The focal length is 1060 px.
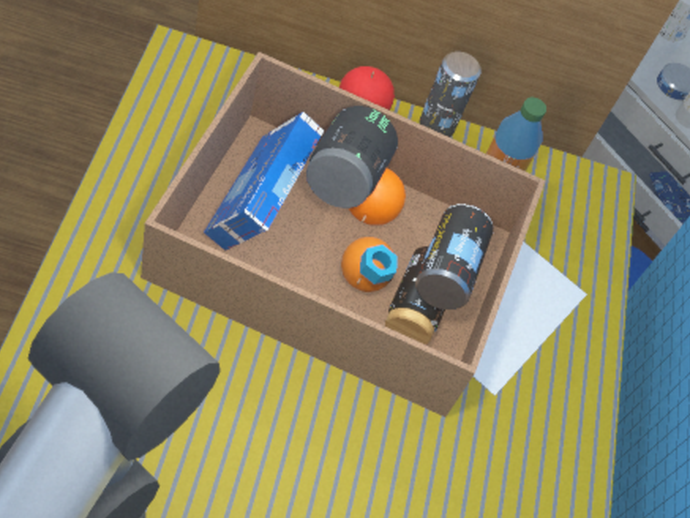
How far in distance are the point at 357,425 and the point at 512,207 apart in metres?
0.361

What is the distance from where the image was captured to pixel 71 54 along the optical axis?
8.678 ft

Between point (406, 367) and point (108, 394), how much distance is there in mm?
451

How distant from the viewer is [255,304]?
1.228 meters

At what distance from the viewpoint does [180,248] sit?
1.197 m

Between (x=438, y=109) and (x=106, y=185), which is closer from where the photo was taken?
(x=106, y=185)

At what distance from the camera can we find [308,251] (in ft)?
4.414

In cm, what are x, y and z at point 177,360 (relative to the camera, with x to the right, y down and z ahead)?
(-13.1, 8.0, 84.4)

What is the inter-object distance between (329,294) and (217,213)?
0.560ft

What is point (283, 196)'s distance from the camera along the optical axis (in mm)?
1280

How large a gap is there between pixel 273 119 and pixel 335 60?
492 millimetres

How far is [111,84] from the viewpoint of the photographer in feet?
8.595

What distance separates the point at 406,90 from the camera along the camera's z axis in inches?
75.09

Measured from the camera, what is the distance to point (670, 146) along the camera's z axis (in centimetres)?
226.1

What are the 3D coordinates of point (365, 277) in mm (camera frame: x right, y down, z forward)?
(24, 21, 1246)
